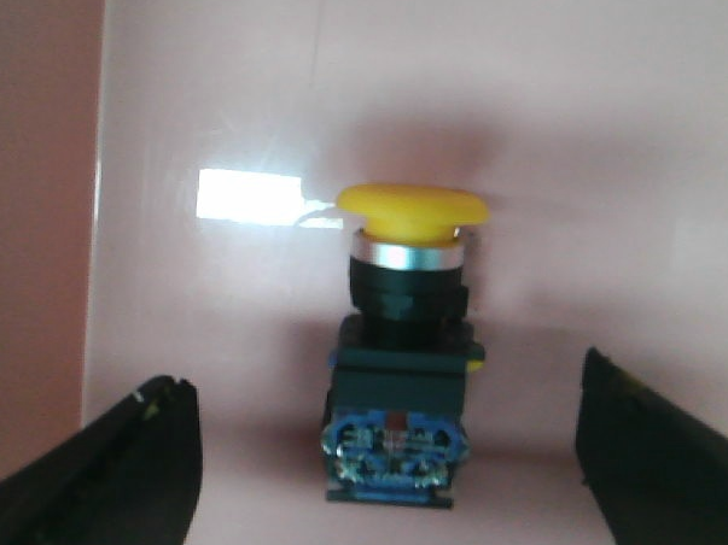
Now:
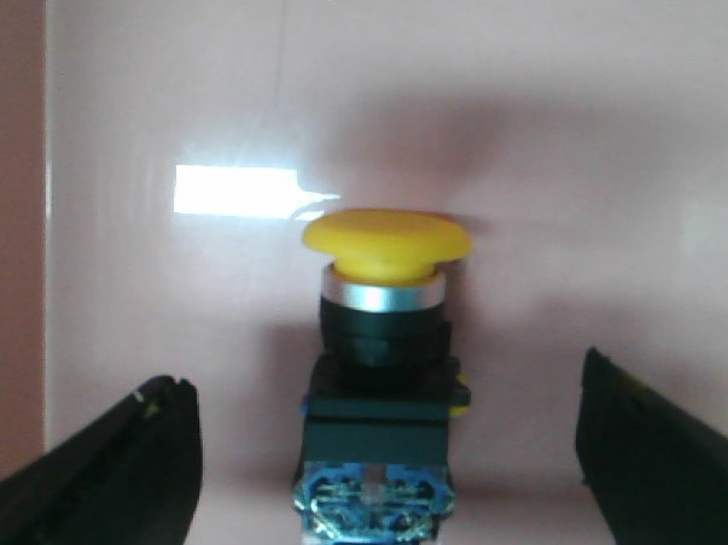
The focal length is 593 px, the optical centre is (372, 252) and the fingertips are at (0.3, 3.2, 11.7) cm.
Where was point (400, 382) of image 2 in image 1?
[421, 337]
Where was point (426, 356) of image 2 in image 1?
[446, 315]
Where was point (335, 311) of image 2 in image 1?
[364, 268]
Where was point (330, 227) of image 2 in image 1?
[360, 191]
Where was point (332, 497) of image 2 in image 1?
[357, 442]
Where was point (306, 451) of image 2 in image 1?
[334, 397]
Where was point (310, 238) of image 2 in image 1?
[343, 200]
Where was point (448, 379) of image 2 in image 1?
[464, 339]
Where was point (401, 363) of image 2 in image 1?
[423, 319]
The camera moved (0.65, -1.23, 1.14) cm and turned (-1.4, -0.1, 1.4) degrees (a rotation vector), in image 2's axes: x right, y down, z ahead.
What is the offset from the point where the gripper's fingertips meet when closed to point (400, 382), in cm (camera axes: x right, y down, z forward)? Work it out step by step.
Same point in image 1: (421, 337)
Lens distortion: small
Without the rotation = (421, 337) rotated by (1.4, 0.1, -1.4) degrees = (424, 321)
Parallax in y = 321 - 382 = -61 px
Pixels from centre = 321 - 252 = 69 px
Depth = (focal length * move down - pixels from centre * move ahead) / parallax = (593 * (-1.23) - 69 * 1.14) / (-61) = (-729.39 - 78.66) / (-61) = -808.05 / (-61) = 13.2 cm
Right of the camera = (x - centre x) * depth / focal length = (400 - 372) * 13.2 / 593 = 0.6 cm
Down from the camera = (y - centre y) * depth / focal length = (382 - 252) * 13.2 / 593 = 2.9 cm
Offset = (right, down, depth) - fingertips = (0.6, 2.9, 13.2) - (0.3, 3.2, 11.7) = (0.3, -0.3, 1.5) cm
If I closed now, would that point be between the fingertips? no
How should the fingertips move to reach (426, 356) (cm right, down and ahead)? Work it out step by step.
Same point in image 1: (446, 315)
Lens distortion: small
Without the rotation = (446, 315) rotated by (1.4, 0.1, -1.4) degrees = (448, 299)
Parallax in y = 299 - 356 = -57 px
Pixels from centre = 299 - 252 = 47 px
Depth = (focal length * move down - pixels from centre * move ahead) / parallax = (593 * (-1.23) - 47 * 1.14) / (-57) = (-729.39 - 53.58) / (-57) = -782.97 / (-57) = 13.7 cm
Right of the camera = (x - centre x) * depth / focal length = (426 - 372) * 13.7 / 593 = 1.2 cm
Down from the camera = (y - centre y) * depth / focal length = (356 - 252) * 13.7 / 593 = 2.4 cm
Offset = (right, down, depth) - fingertips = (1.2, 2.4, 13.7) - (0.3, 3.2, 11.7) = (0.9, -0.8, 2.0) cm
If I closed now, would that point be between the fingertips? no
